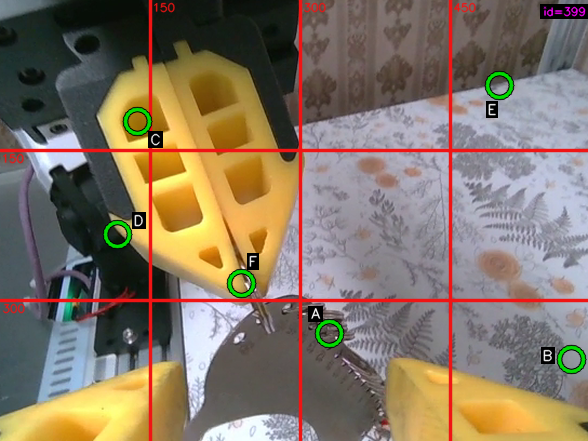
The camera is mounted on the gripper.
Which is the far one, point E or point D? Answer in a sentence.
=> Point E is further away.
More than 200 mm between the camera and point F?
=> no
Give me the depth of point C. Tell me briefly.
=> 106 mm.
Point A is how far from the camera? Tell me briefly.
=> Estimated at 130 mm.
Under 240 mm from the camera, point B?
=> no
